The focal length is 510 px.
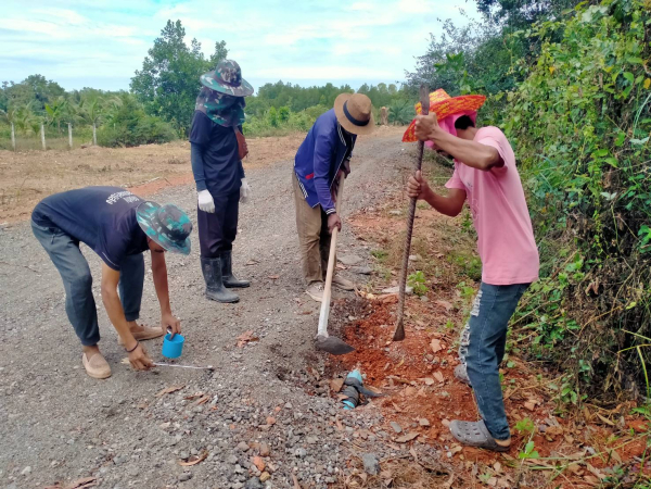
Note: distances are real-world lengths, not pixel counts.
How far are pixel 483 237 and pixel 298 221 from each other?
2.29m

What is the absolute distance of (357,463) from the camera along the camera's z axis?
2.82 meters

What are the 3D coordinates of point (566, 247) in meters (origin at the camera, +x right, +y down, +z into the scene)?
(1.71, 0.02, 3.64)

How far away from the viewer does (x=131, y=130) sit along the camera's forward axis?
856 inches

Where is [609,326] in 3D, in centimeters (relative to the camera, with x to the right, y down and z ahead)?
(173, 50, 312)

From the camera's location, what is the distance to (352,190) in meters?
9.66

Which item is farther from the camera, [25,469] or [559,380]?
[559,380]

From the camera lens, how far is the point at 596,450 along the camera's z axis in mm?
2910

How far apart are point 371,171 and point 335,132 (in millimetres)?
7576

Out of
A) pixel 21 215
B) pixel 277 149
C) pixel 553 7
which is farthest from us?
pixel 277 149

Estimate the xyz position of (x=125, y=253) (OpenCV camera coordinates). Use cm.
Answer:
(-121, 6, 310)

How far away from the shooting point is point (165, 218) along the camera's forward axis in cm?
300

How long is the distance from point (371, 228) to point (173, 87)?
2442cm

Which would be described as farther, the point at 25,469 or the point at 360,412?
the point at 360,412

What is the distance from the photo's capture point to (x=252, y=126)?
24609 millimetres

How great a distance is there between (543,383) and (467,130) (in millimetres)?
1946

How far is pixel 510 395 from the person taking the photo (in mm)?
3441

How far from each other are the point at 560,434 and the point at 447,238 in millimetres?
3782

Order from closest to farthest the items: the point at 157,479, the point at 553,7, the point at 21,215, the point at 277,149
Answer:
the point at 157,479 < the point at 21,215 < the point at 553,7 < the point at 277,149

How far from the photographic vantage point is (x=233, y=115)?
14.4 feet

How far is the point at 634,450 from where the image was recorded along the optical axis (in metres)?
2.85

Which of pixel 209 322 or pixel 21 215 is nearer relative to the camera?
pixel 209 322

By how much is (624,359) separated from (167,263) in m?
4.67
